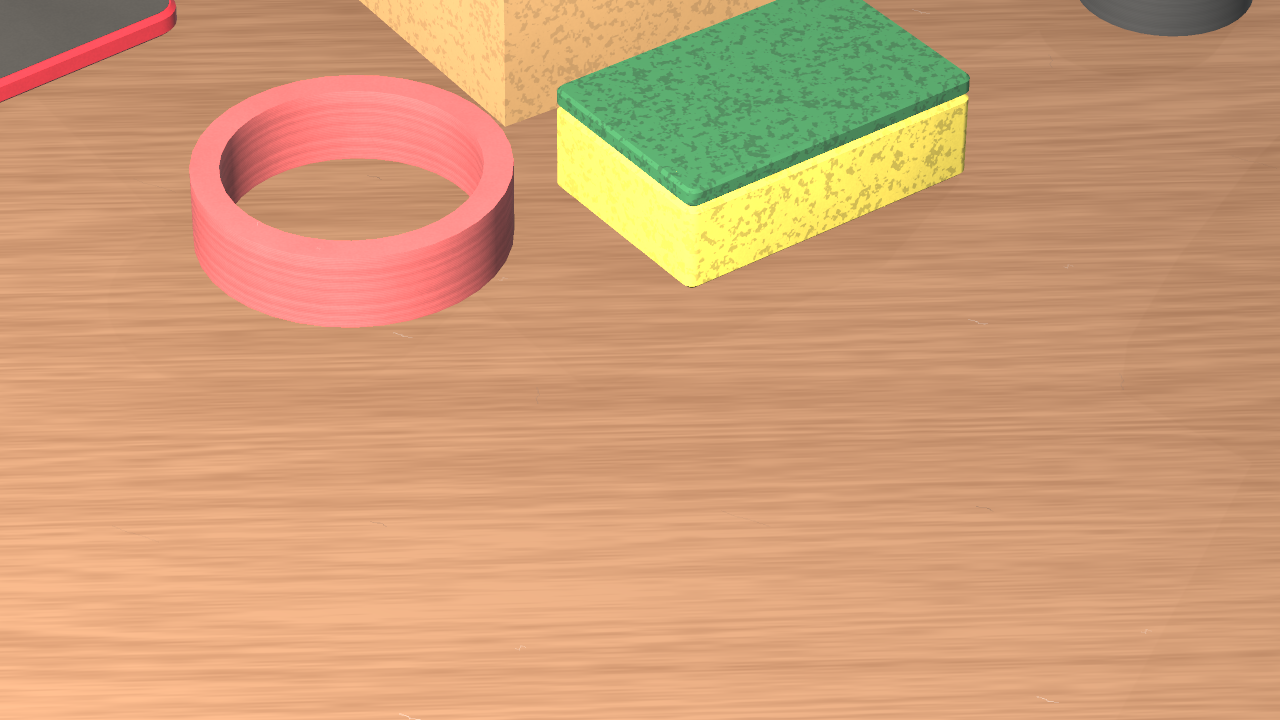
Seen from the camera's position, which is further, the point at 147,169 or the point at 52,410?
the point at 147,169

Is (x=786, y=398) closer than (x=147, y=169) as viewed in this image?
Yes

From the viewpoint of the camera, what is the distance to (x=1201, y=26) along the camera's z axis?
4.729 feet

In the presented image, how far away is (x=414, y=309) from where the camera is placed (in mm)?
1318

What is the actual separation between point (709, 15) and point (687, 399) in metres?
0.176

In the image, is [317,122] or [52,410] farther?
[317,122]

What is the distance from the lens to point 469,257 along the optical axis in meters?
1.321

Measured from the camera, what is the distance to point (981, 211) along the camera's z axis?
136.5 cm

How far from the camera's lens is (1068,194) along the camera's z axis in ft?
4.504

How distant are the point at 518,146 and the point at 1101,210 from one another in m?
0.174

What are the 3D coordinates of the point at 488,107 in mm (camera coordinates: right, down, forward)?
(-46, -76, 1404)

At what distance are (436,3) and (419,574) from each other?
24.4 centimetres

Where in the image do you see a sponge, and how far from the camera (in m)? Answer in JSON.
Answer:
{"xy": [760, 133], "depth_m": 1.334}

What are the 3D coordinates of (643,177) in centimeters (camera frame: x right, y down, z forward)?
(0.1, -5.2, 132.9)

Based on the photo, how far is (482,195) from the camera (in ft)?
4.355

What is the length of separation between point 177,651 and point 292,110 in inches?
8.73

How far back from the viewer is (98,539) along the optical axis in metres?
1.240

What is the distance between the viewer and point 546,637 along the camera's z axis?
1.210 metres
